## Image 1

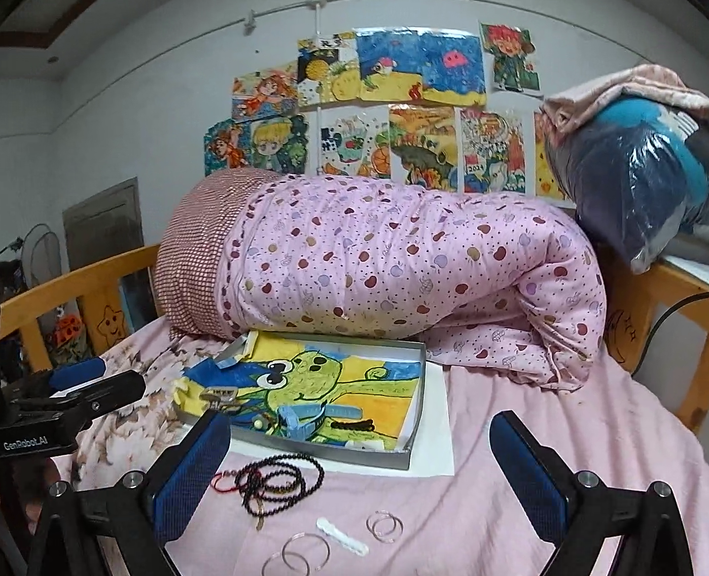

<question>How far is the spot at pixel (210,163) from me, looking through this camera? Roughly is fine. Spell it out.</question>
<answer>One hundred twenty-three centimetres</answer>
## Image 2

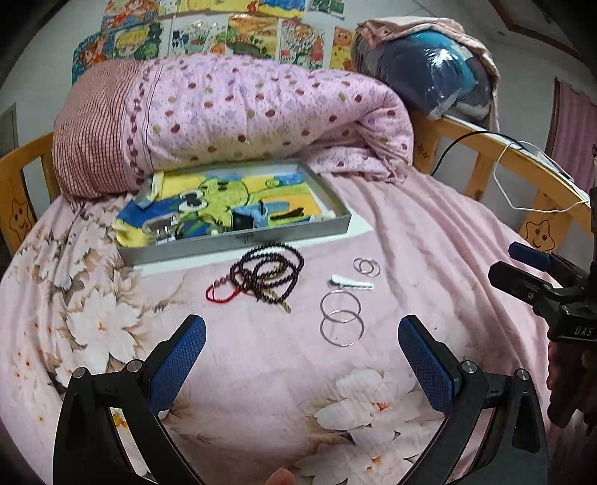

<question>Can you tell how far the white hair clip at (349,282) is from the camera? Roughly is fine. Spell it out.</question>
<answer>Twenty-seven centimetres</answer>
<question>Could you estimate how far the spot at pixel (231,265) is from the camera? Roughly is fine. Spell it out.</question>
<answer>Twenty-eight centimetres</answer>
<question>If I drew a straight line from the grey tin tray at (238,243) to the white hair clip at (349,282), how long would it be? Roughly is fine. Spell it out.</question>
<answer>Fifteen centimetres</answer>
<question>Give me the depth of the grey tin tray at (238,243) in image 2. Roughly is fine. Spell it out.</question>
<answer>Thirty centimetres</answer>
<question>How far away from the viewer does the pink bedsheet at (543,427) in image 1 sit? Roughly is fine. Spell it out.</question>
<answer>Thirty-one centimetres</answer>
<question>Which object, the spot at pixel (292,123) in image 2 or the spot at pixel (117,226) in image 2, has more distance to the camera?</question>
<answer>The spot at pixel (292,123) in image 2</answer>
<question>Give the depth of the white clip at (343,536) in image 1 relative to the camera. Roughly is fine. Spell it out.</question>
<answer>Twenty-two centimetres</answer>
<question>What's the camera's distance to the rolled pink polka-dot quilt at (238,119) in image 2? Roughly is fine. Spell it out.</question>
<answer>Thirty-eight centimetres</answer>
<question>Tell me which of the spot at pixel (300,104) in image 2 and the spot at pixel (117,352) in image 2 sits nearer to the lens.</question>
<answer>The spot at pixel (117,352) in image 2</answer>
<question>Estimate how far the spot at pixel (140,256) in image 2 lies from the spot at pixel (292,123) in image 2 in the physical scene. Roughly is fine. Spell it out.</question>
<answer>Thirty-seven centimetres</answer>
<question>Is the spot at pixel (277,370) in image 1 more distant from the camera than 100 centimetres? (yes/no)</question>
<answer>No</answer>
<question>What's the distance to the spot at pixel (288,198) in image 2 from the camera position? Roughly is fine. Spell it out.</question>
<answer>Forty-two centimetres</answer>
